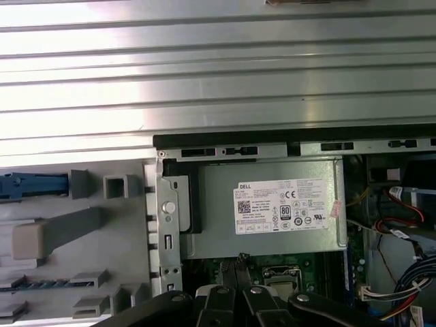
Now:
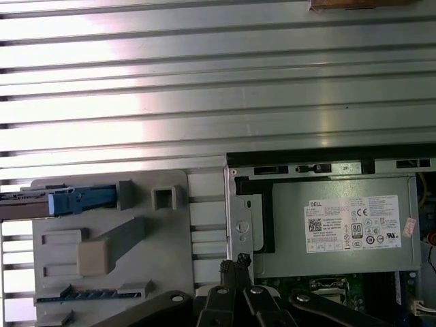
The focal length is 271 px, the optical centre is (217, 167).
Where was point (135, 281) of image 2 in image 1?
[90, 271]
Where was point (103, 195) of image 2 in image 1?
[51, 182]
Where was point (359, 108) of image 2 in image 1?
[314, 100]
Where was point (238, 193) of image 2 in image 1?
[164, 175]
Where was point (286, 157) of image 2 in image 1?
[212, 139]
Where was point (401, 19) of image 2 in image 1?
[354, 14]
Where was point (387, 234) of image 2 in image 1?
[315, 216]
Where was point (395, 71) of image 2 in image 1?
[349, 64]
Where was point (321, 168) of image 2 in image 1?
[248, 150]
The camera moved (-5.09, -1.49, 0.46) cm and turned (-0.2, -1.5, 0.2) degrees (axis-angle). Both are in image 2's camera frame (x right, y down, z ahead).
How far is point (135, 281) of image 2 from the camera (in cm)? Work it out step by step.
Match in image 1: (90, 271)
Lens distortion: small
Without the rotation = (90, 271) rotated by (0.2, 1.5, -0.2) degrees = (99, 269)
Parallax in x = 99 - 135 = -36 px
Pixels from centre = 99 - 217 = -118 px
Depth = (focal length * move right - pixels from centre * move ahead) / parallax = (271 * (-5.09) - (-118) * 0.46) / (-36) = (-1379.39 - (-54.28)) / (-36) = -1325.11 / (-36) = 36.8 cm
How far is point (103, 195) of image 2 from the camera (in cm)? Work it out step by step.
Match in image 1: (51, 182)
Lens distortion: small
Without the rotation = (51, 182) rotated by (0.2, 1.5, -0.2) degrees = (61, 181)
Parallax in x = 61 - 103 = -42 px
Pixels from centre = 61 - 217 = -156 px
Depth = (focal length * move right - pixels from centre * move ahead) / parallax = (271 * (-5.09) - (-156) * 0.46) / (-42) = (-1379.39 - (-71.76)) / (-42) = -1307.63 / (-42) = 31.1 cm
